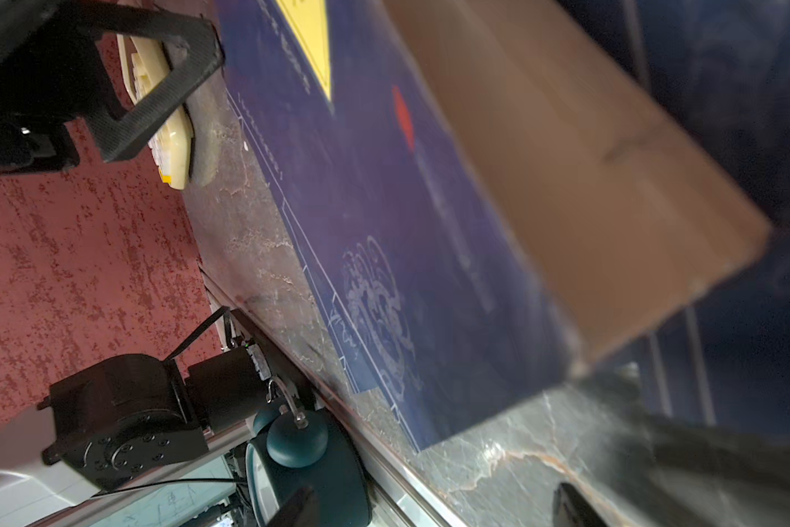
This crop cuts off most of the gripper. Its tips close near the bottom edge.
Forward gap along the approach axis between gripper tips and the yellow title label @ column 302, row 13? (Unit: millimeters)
It's 37 mm.
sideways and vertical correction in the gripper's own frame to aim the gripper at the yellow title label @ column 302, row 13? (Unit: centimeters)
You'd move 2.9 cm to the left and 10.3 cm up.
